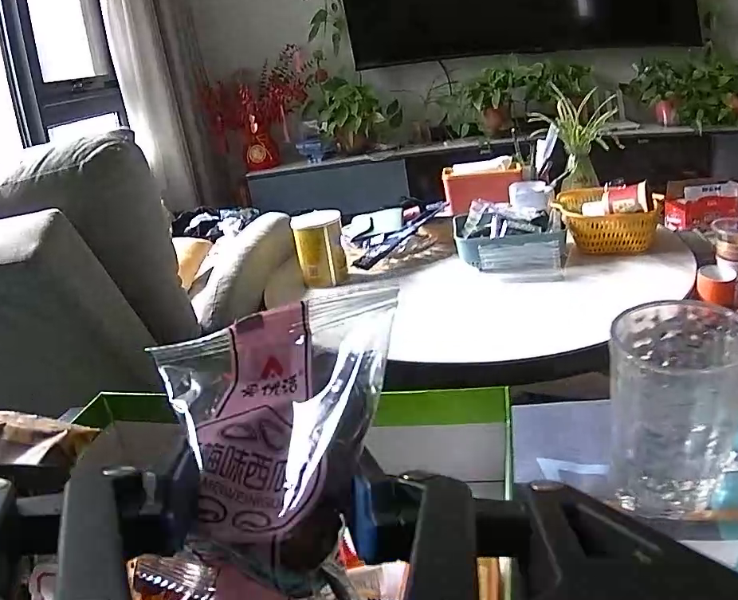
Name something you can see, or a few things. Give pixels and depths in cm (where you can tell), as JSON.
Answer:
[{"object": "box", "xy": [437, 406], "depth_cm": 33.9}, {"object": "glass mug", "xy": [685, 402]}]

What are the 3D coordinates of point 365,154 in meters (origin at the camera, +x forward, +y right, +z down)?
(2.456, -0.006, -0.614)

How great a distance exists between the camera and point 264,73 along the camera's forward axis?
2.489 metres

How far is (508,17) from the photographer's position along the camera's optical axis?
2.274 meters

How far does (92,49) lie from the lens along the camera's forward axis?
83.95 inches

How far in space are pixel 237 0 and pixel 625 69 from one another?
175.2 centimetres

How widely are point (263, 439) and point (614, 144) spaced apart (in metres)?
2.478

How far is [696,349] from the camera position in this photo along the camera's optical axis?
0.295 meters

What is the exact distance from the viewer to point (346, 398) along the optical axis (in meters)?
0.123

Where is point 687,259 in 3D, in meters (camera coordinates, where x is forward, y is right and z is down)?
(0.897, 0.544, -0.067)

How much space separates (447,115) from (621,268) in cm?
170.7

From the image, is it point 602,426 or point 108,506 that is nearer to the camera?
point 108,506

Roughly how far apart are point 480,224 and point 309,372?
88.9 cm

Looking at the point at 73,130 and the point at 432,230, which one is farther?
the point at 73,130

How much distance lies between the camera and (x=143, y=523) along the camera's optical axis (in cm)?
8.6

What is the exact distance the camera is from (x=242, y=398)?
0.128 m

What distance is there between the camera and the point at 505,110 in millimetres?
2293

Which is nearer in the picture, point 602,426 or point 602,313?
point 602,426
